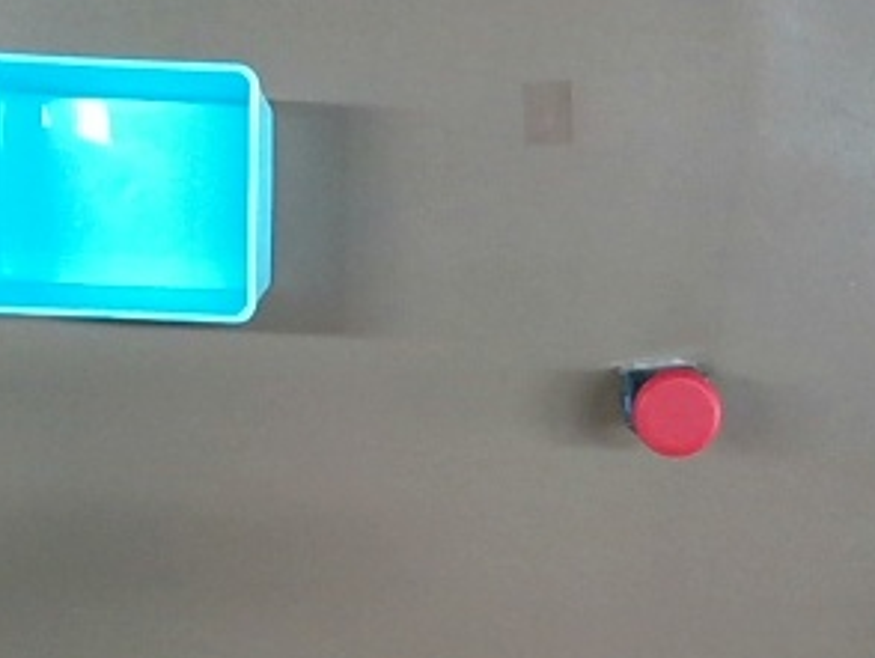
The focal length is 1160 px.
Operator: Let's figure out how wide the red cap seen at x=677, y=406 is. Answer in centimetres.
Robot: 3.8 cm
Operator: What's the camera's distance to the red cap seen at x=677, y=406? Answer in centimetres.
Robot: 50.5 cm
